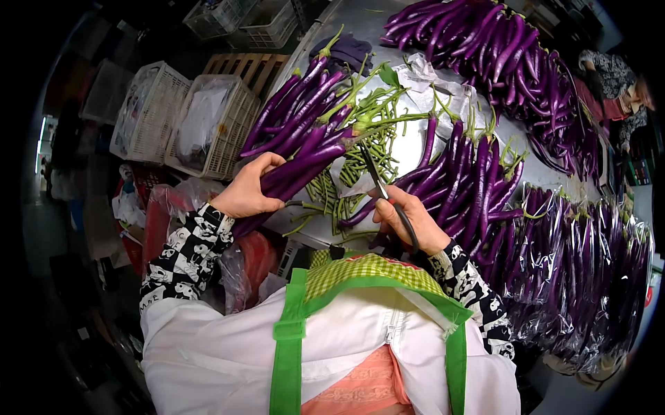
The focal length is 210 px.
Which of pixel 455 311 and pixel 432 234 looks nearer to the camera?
pixel 455 311

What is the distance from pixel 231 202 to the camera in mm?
290

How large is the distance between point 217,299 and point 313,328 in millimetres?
822

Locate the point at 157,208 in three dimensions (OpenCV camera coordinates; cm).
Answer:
(-59.2, 0.2, 47.8)

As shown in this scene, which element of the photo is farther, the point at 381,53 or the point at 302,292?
the point at 381,53

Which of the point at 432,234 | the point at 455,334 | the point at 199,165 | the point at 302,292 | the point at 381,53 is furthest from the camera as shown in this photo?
the point at 199,165

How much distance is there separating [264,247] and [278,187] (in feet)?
0.92

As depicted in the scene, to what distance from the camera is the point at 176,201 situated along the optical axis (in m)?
0.46

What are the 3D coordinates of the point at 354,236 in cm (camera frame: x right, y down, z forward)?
(2.5, 7.2, 52.0)

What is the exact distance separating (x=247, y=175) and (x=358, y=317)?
254 mm

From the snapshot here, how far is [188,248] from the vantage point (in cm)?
25.9

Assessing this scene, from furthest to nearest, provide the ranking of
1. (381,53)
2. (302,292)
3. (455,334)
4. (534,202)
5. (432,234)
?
(381,53) → (534,202) → (432,234) → (302,292) → (455,334)

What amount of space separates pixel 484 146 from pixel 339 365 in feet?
1.55

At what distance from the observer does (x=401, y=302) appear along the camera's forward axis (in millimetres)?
224

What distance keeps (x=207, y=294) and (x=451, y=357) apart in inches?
37.66

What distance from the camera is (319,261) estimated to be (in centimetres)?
49.8

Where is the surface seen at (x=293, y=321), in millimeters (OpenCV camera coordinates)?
(-48, 107, 176)

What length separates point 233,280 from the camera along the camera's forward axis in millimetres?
432

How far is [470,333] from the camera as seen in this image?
193 mm

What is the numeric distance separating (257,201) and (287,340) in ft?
0.70

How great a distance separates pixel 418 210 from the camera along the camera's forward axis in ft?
1.00

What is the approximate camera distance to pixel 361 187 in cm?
50.1
